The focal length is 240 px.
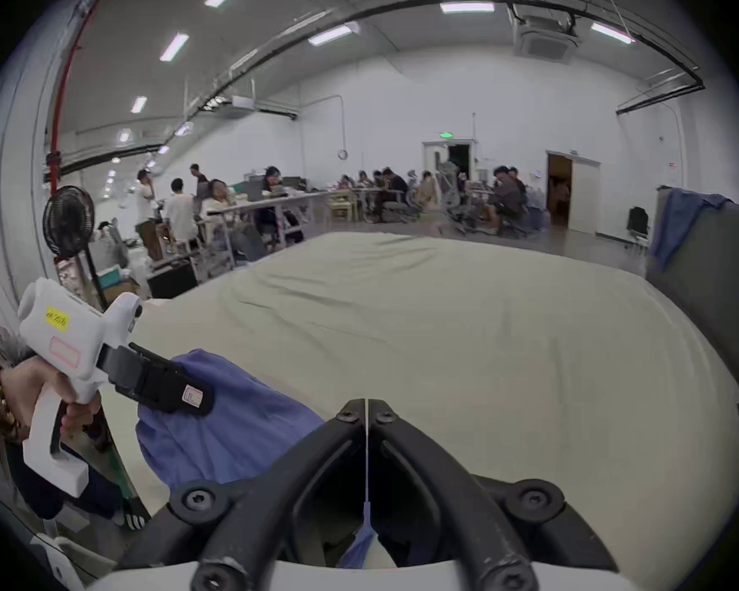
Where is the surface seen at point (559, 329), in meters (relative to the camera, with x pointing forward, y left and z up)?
(0.455, -0.452, -0.081)

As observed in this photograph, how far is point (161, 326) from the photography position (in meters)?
0.535

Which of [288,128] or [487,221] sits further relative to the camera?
[288,128]

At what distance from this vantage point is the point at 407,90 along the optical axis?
5.355 metres

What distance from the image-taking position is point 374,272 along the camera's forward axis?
0.818 metres

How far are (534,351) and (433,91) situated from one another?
7.687 meters

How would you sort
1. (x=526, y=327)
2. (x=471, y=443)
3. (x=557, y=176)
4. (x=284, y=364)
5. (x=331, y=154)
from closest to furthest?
1. (x=471, y=443)
2. (x=284, y=364)
3. (x=526, y=327)
4. (x=557, y=176)
5. (x=331, y=154)

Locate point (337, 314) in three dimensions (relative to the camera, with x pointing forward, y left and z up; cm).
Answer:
(57.3, 7.8, -4.7)

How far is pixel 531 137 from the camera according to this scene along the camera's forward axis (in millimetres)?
4551

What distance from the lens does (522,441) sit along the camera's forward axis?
0.241 metres

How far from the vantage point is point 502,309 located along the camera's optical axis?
1.826 feet

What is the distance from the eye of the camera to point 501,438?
254 millimetres

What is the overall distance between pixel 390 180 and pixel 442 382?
486.5 cm

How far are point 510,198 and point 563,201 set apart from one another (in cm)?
341.7

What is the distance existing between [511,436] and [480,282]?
1.771 ft

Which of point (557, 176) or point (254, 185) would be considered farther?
point (557, 176)

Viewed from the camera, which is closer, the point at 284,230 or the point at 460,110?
the point at 284,230

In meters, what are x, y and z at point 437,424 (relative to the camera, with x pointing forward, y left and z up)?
(0.292, -0.094, -0.176)

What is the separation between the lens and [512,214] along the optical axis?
3551 mm

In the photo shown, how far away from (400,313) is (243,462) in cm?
44.4

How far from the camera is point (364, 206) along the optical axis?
5.249m

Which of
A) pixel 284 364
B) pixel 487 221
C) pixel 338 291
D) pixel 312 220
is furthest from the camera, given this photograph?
pixel 487 221

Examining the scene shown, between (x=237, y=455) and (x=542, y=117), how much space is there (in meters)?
7.879
